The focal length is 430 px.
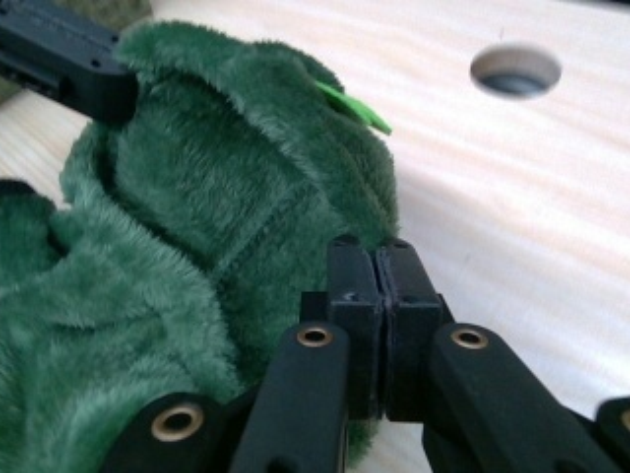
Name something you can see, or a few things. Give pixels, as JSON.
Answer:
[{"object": "small bright green tag", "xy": [355, 109]}]

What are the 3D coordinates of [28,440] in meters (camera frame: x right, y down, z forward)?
(-0.067, 0.048, 0.101)

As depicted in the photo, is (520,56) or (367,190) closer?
(367,190)

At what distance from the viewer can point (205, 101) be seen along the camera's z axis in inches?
4.62

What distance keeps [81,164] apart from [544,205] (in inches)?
7.32

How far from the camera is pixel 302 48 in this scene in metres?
0.294

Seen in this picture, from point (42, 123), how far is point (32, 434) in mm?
264

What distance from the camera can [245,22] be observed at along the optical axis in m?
0.328

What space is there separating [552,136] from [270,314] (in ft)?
0.588

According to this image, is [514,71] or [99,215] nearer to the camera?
[99,215]

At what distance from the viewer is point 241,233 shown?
11.4cm

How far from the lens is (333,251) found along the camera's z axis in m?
0.093

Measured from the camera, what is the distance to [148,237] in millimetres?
118

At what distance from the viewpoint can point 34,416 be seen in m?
0.100

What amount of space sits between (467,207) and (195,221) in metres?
0.132

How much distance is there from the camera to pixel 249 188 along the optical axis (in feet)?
0.364

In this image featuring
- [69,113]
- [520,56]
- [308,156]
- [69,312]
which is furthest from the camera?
[69,113]

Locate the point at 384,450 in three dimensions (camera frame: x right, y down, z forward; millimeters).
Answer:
(24, 75, 148)
